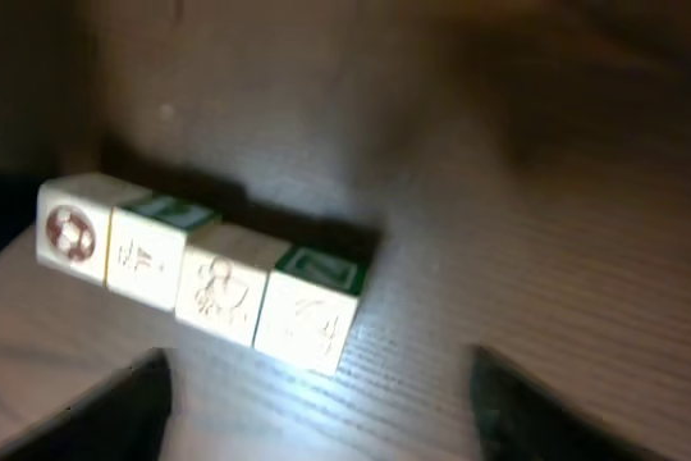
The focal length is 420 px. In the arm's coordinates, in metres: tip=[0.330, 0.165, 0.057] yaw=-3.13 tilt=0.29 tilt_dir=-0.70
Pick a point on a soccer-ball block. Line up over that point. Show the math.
Soccer-ball block: at (78, 197)
Where the gripper would land: (339, 312)
Offset right in the picture: about -0.093 m
Offset up in the picture: about 0.033 m
Picture right, in the arm's axes = (cos(yaw), sin(yaw)) = (cos(-3.13), sin(-3.13)) = (-1.000, -0.012)
Picture up, in the arm's axes = (-sin(yaw), cos(yaw)) = (0.012, -1.000)
Move = offset right * picture right + offset up * picture up = -0.093 * (-1.000, -0.012) + 0.033 * (0.012, -1.000) = (0.093, -0.032) m
New position = tip + move = (0.330, 0.165) + (0.093, -0.032) = (0.423, 0.133) m
Length of the move = sqrt(0.093^2 + (-0.032)^2) = 0.098 m
Already lined up (within 0.02 m)? 0.098 >= 0.02, so no
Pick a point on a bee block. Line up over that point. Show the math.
Bee block: at (158, 222)
Where the gripper would land: (339, 312)
Offset right in the picture: about -0.063 m
Offset up in the picture: about 0.026 m
Picture right, in the arm's axes = (cos(yaw), sin(yaw)) = (cos(-3.13), sin(-3.13)) = (-1.000, -0.012)
Picture up, in the arm's axes = (-sin(yaw), cos(yaw)) = (0.012, -1.000)
Move = offset right * picture right + offset up * picture up = -0.063 * (-1.000, -0.012) + 0.026 * (0.012, -1.000) = (0.063, -0.025) m
New position = tip + move = (0.330, 0.165) + (0.063, -0.025) = (0.393, 0.140) m
Length of the move = sqrt(0.063^2 + (-0.025)^2) = 0.068 m
Already lined up (within 0.02 m)? 0.068 >= 0.02, so no
